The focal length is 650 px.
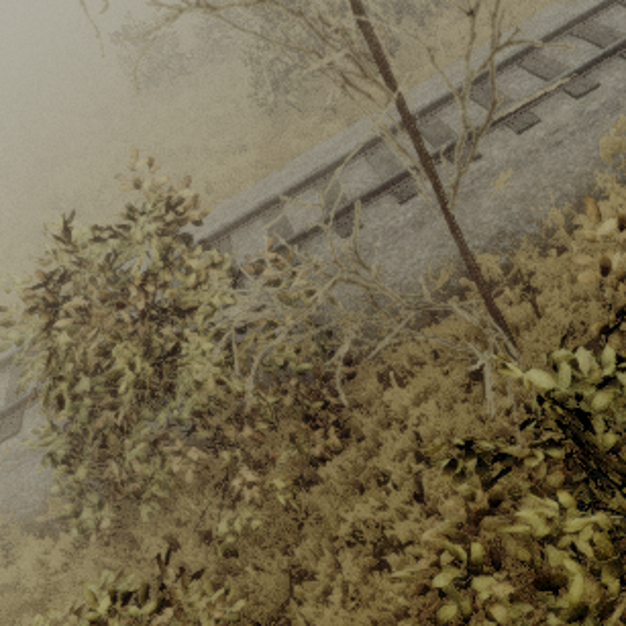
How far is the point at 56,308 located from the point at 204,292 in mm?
1481

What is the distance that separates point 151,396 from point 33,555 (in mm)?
3519

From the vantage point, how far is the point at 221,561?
742cm

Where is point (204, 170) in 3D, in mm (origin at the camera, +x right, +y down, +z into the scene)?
(-2229, -3077, 14853)

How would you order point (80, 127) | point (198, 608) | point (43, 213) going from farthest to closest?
point (80, 127) → point (43, 213) → point (198, 608)

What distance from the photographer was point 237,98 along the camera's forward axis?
18.2 metres

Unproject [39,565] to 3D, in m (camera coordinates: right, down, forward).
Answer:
(-3.40, 3.24, 8.82)

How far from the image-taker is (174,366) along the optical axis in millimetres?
6648

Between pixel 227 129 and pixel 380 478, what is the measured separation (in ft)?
38.8

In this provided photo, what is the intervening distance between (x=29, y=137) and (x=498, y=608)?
25264 millimetres

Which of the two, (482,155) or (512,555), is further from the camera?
(482,155)

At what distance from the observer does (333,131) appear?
1370 centimetres

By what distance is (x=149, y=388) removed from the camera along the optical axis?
6.61 metres

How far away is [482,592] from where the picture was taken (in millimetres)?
3348

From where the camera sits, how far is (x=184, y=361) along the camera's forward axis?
647 cm

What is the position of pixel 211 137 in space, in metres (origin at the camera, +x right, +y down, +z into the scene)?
(-2.37, -4.28, 16.81)

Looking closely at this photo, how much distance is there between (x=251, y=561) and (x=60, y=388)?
286 cm

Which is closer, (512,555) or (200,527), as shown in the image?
(512,555)

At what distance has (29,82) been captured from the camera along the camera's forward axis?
3328 centimetres

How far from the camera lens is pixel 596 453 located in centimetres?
356

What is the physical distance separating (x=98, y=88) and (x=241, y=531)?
21.4 metres

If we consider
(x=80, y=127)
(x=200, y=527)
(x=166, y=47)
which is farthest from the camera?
(x=80, y=127)

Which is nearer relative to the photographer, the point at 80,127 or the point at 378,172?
the point at 378,172
